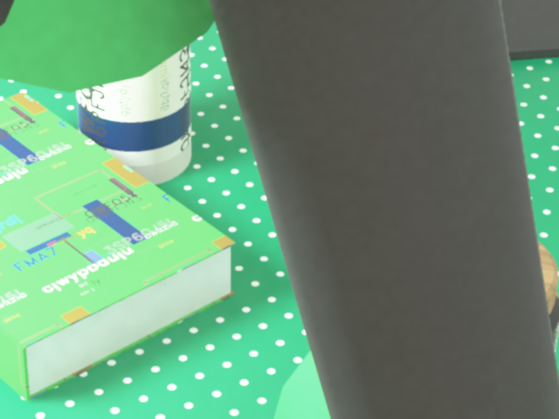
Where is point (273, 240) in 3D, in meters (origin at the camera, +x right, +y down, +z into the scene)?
(-0.003, 0.018, 1.003)

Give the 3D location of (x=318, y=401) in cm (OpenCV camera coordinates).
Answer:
(1.4, 7.1, 64.8)

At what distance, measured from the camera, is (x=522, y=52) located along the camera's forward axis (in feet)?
3.846

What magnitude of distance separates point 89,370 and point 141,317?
4.0cm

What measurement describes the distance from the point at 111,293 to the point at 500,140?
16.70 inches

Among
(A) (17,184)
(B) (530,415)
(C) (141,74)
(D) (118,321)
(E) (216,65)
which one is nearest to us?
(C) (141,74)

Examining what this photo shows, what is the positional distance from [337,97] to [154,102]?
54.6 centimetres

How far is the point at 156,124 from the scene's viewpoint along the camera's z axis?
102.3cm

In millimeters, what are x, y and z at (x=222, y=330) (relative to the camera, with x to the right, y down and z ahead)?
(-31, 65, 936)

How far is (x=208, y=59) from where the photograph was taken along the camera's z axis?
1.170 m

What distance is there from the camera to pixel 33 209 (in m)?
0.962

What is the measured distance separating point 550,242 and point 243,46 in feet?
1.821

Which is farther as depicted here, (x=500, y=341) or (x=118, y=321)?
(x=118, y=321)

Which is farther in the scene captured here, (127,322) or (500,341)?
(127,322)

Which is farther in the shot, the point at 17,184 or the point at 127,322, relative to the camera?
the point at 17,184

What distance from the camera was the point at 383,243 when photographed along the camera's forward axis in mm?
512

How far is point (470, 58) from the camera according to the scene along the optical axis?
0.482 m

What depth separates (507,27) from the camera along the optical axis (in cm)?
119.4

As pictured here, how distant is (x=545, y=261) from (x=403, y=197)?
26.7cm

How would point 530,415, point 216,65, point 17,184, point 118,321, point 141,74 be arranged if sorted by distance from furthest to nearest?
point 216,65 → point 17,184 → point 118,321 → point 530,415 → point 141,74

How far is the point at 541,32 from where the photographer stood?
1.189 metres

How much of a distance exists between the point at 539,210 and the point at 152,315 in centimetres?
25.3

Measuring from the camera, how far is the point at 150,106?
101.5 cm
